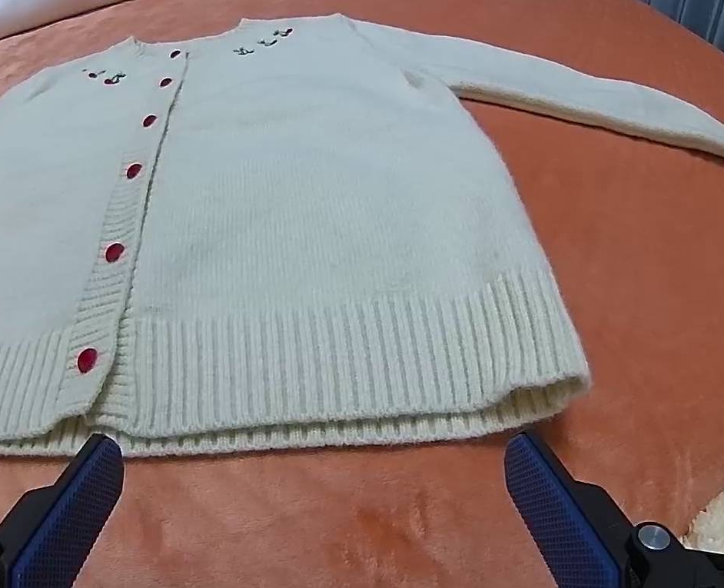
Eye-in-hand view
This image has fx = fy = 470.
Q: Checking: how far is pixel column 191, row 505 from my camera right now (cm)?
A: 17.3 cm
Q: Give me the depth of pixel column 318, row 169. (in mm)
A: 305 mm
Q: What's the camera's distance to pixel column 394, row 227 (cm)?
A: 26.8 cm
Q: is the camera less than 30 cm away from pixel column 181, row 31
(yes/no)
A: no
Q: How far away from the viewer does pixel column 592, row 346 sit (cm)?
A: 23.2 cm
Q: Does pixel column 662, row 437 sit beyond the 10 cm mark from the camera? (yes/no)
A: yes
